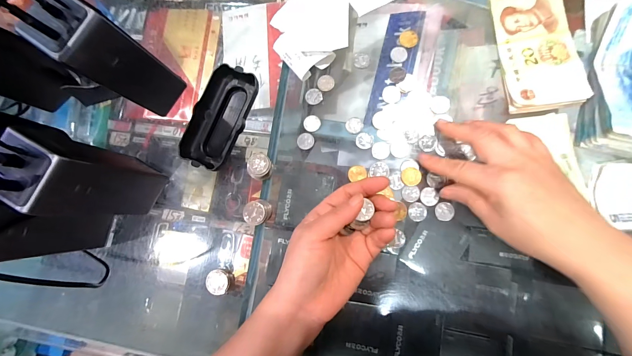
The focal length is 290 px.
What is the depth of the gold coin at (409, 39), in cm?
31.7
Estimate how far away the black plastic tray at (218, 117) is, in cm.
31.6
